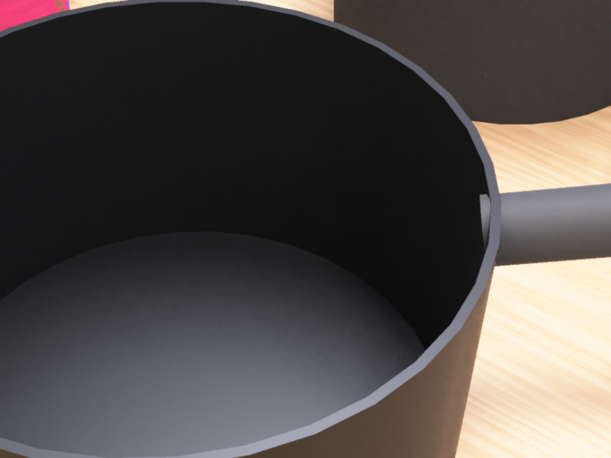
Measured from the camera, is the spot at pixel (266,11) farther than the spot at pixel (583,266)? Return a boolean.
false
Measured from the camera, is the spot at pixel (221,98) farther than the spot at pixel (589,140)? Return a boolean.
false
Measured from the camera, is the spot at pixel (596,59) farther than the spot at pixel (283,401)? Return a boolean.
true
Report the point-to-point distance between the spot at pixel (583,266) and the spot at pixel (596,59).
around 10.3 cm
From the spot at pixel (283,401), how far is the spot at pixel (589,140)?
around 20.6 cm
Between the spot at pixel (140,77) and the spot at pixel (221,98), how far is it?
around 3.2 cm
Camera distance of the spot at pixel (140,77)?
around 45.6 cm
